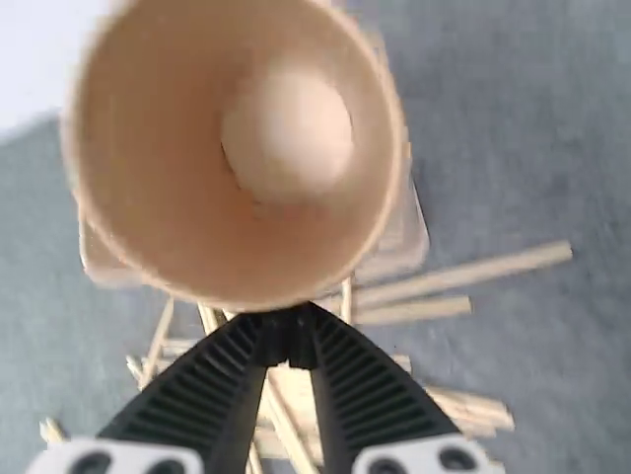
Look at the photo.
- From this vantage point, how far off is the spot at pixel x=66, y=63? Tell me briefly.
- Its depth is about 36.5 cm.
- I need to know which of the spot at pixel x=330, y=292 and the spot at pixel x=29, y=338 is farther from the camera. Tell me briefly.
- The spot at pixel x=29, y=338, it's more distant.
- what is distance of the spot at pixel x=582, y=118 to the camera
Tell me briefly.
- About 30.2 cm.
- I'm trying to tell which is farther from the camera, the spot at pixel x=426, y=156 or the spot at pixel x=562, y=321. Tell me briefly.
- The spot at pixel x=426, y=156 is further away.
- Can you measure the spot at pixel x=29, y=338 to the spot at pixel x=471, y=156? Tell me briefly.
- It comes to 40.3 cm.
